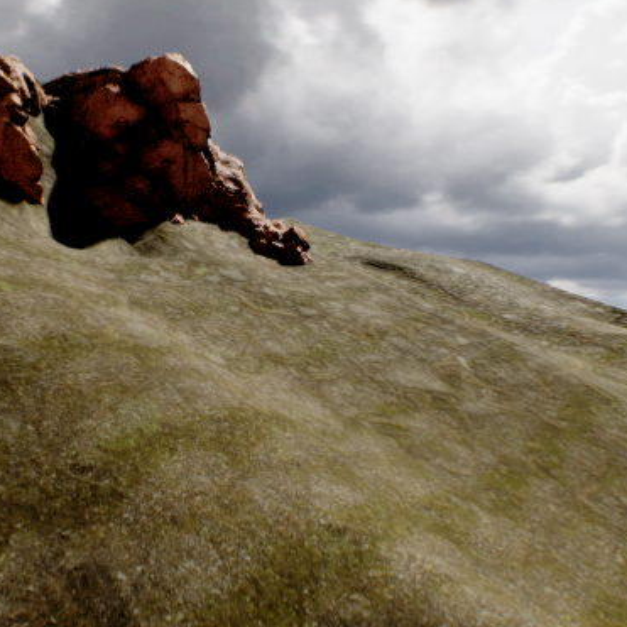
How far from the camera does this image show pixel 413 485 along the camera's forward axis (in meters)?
12.5

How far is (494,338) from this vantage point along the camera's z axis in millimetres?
23267

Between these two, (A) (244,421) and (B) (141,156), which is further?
(B) (141,156)

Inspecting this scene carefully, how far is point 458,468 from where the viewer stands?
14.6m

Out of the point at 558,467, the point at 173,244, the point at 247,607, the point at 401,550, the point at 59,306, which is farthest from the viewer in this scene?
the point at 173,244

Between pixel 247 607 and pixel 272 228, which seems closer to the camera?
pixel 247 607

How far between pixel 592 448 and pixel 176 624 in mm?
14330

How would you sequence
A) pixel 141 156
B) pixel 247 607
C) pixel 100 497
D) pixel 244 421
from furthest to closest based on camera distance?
pixel 141 156 → pixel 244 421 → pixel 100 497 → pixel 247 607

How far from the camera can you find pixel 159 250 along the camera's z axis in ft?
71.6

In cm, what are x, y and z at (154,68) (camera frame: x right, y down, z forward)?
(-798, -1226, 2561)

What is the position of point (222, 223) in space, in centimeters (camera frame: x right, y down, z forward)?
(-493, -475, 2798)

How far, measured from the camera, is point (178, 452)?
952cm

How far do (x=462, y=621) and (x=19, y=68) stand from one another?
2473cm

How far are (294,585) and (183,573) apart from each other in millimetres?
1674

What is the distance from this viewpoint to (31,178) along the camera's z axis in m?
18.4

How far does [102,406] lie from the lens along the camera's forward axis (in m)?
9.87

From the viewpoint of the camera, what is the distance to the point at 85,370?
10529 mm

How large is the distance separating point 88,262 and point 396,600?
46.0ft

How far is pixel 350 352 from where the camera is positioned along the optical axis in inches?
745

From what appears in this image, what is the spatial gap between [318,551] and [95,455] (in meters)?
3.98

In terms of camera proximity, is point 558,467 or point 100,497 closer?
point 100,497

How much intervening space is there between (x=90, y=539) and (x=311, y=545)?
3430 mm

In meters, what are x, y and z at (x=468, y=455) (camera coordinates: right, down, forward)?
(4.00, 3.75, 15.41)
